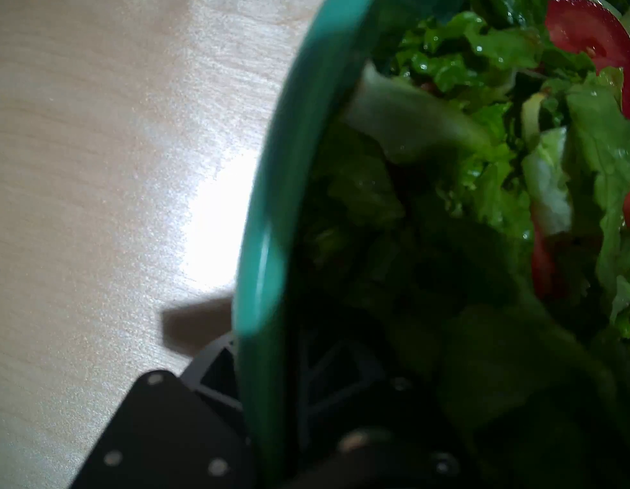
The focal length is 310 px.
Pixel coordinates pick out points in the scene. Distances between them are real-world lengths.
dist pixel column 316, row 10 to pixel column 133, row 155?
It comes to 9.6 cm.
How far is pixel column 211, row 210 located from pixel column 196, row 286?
Roughly 3.2 cm.
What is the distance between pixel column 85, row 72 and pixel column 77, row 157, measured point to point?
About 3.7 cm apart.
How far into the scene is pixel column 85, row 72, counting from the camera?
11.2 cm or so.
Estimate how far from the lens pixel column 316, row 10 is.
Roughly 11.5 cm from the viewpoint.
